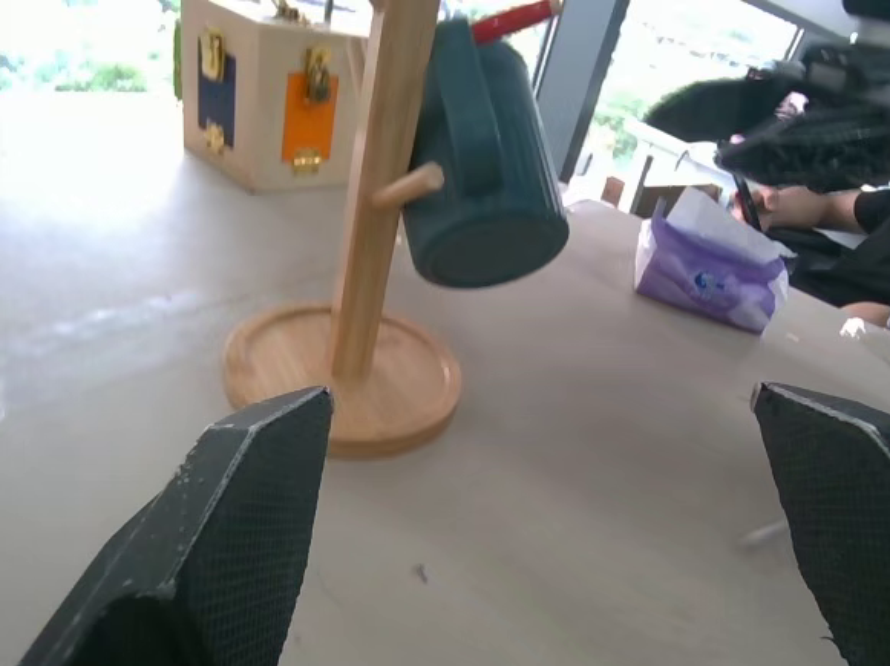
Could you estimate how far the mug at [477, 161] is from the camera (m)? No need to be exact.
~0.23 metres
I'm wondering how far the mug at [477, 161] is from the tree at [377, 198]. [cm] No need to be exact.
~5 centimetres
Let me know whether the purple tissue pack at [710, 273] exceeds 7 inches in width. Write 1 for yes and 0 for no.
0
